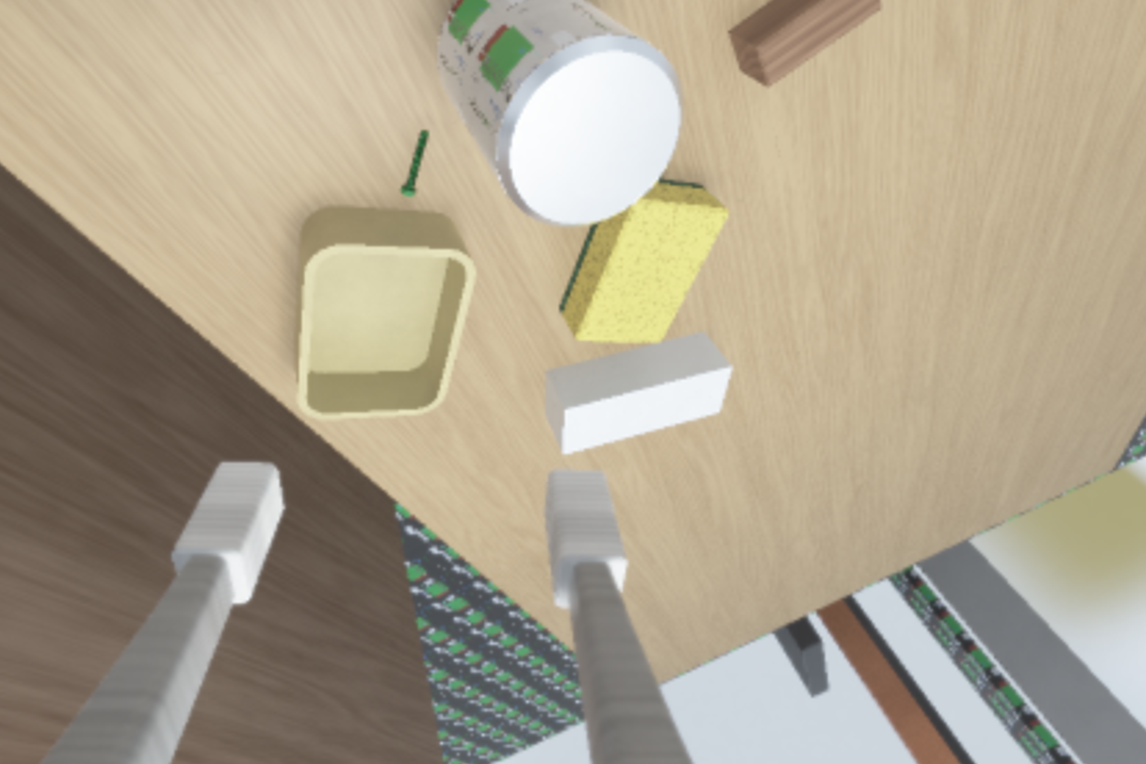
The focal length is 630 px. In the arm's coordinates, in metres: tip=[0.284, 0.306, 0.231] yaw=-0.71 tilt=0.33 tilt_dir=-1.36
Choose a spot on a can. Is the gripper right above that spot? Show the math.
Can: pixel (557, 98)
Going straight down, the gripper lands at: (321, 74)
Error right in the picture ≈ 0.074 m
Error up in the picture ≈ 0.026 m (measured in the arm's xy plane; from this camera angle, the point appears below the landing spot)
Picture right, in the arm's axes = (cos(yaw), sin(yaw)) = (cos(-0.71), sin(-0.71)) = (0.758, -0.652)
Picture up, in the arm's axes = (-sin(yaw), cos(yaw)) = (0.652, 0.758)
Move = error right * picture right + error up * picture up = 0.074 * (0.758, -0.652) + 0.026 * (0.652, 0.758) = (0.073, -0.029) m
Target = tip + move = (0.284, 0.306) + (0.073, -0.029) = (0.357, 0.277) m
Length of the move = sqrt(0.073^2 + (-0.029)^2) = 0.079 m
Lined up (within 0.02 m)? 0.079 >= 0.02, so no
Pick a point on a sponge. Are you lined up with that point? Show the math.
Sponge: pixel (640, 264)
Going straight down, the gripper lands at: (321, 74)
Error right in the picture ≈ 0.172 m
Error up in the picture ≈ -0.109 m
Picture right, in the arm's axes = (cos(yaw), sin(yaw)) = (cos(-0.71), sin(-0.71)) = (0.758, -0.652)
Picture up, in the arm's axes = (-sin(yaw), cos(yaw)) = (0.652, 0.758)
Move = error right * picture right + error up * picture up = 0.172 * (0.758, -0.652) + (-0.109) * (0.652, 0.758) = (0.059, -0.195) m
Target = tip + move = (0.284, 0.306) + (0.059, -0.195) = (0.343, 0.111) m
Length of the move = sqrt(0.059^2 + (-0.195)^2) = 0.204 m
Lined up (within 0.02 m)? 0.204 >= 0.02, so no
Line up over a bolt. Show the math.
Bolt: pixel (416, 164)
Going straight down, the gripper lands at: (321, 74)
Error right in the picture ≈ 0.043 m
Error up in the picture ≈ -0.046 m
Picture right, in the arm's axes = (cos(yaw), sin(yaw)) = (cos(-0.71), sin(-0.71)) = (0.758, -0.652)
Picture up, in the arm's axes = (-sin(yaw), cos(yaw)) = (0.652, 0.758)
Move = error right * picture right + error up * picture up = 0.043 * (0.758, -0.652) + (-0.046) * (0.652, 0.758) = (0.003, -0.063) m
Target = tip + move = (0.284, 0.306) + (0.003, -0.063) = (0.287, 0.243) m
Length of the move = sqrt(0.003^2 + (-0.063)^2) = 0.063 m
Lined up already (within 0.02 m)? 0.063 >= 0.02, so no
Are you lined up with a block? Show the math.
Block: pixel (806, 17)
Going straight down, the gripper lands at: (321, 74)
Error right in the picture ≈ 0.237 m
Error up in the picture ≈ 0.025 m
Picture right, in the arm's axes = (cos(yaw), sin(yaw)) = (cos(-0.71), sin(-0.71)) = (0.758, -0.652)
Picture up, in the arm's axes = (-sin(yaw), cos(yaw)) = (0.652, 0.758)
Move = error right * picture right + error up * picture up = 0.237 * (0.758, -0.652) + 0.025 * (0.652, 0.758) = (0.196, -0.136) m
Target = tip + move = (0.284, 0.306) + (0.196, -0.136) = (0.480, 0.170) m
Length of the move = sqrt(0.196^2 + (-0.136)^2) = 0.239 m
Lined up (within 0.02 m)? 0.239 >= 0.02, so no
